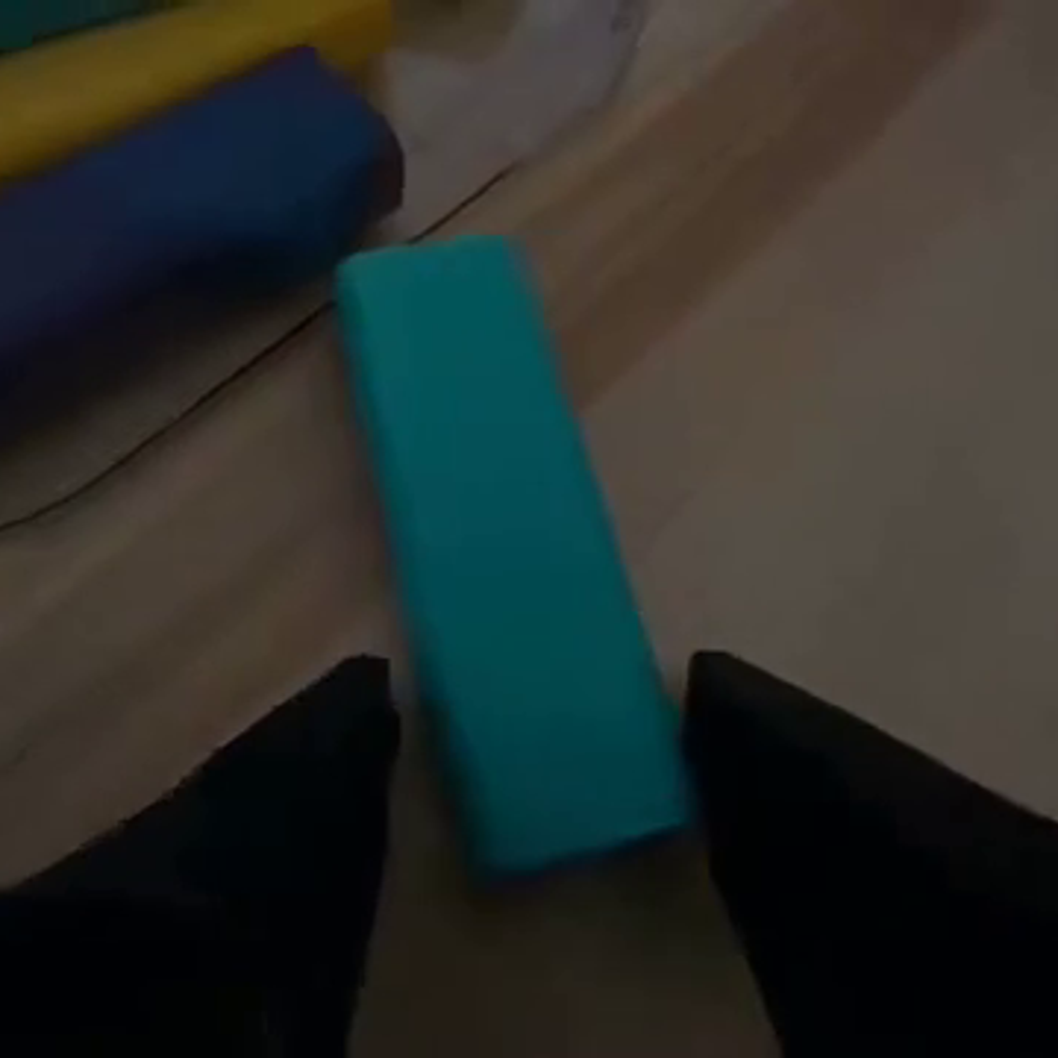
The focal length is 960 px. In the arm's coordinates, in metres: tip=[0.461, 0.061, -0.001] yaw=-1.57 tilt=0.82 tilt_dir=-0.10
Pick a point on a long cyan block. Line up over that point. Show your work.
Long cyan block: at (501, 559)
Going straight down, the gripper lands at: (551, 704)
Gap right in the picture ≈ -0.008 m
Gap up in the picture ≈ 0.009 m
Picture right, in the arm's axes = (cos(yaw), sin(yaw)) = (cos(-1.57), sin(-1.57)) = (0.001, -1.000)
Picture up, in the arm's axes = (-sin(yaw), cos(yaw)) = (1.000, 0.001)
Move = gap right × picture right + gap up × picture up = -0.008 × (0.001, -1.000) + 0.009 × (1.000, 0.001) = (0.009, 0.008) m
Target = tip + move = (0.461, 0.061) + (0.009, 0.008) = (0.470, 0.069) m
Distance to move = √(0.009² + 0.008²) = 0.012 m
Lined up before the move (within 0.02 m)? 0.012 < 0.02, so yes
